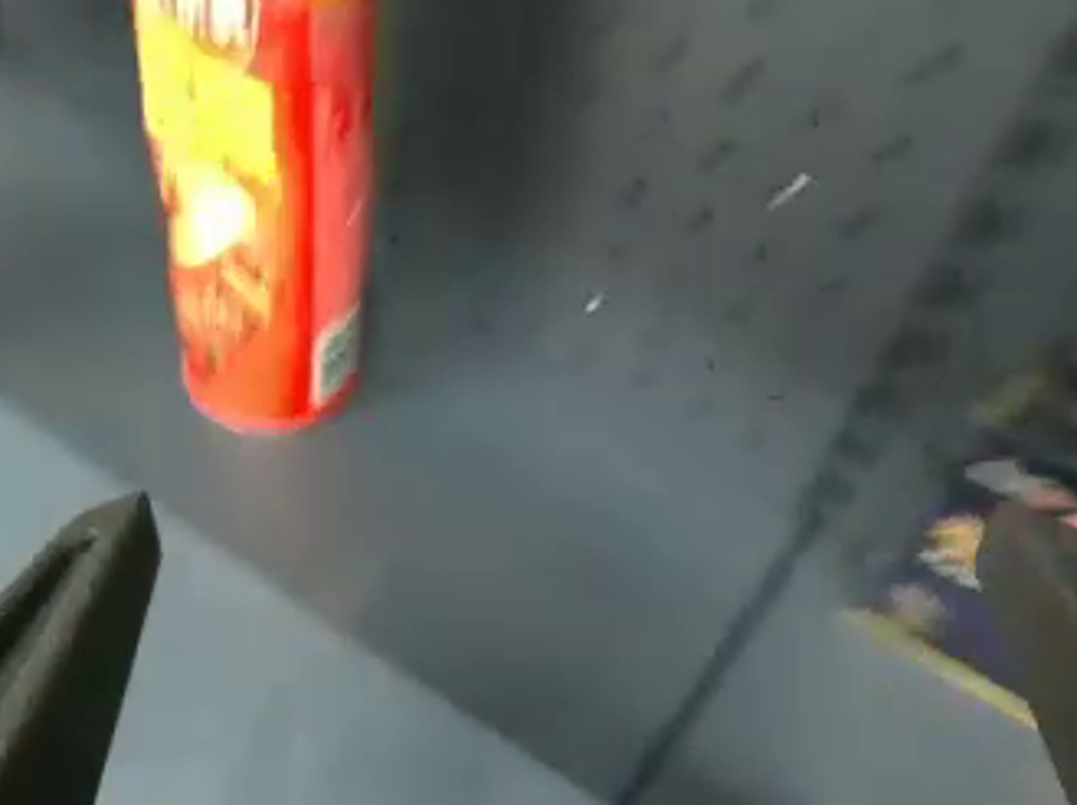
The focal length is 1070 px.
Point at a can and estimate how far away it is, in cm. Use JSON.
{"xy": [253, 40], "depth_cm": 28.9}
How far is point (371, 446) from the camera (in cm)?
40.5
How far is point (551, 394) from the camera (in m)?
0.43
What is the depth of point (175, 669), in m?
0.34
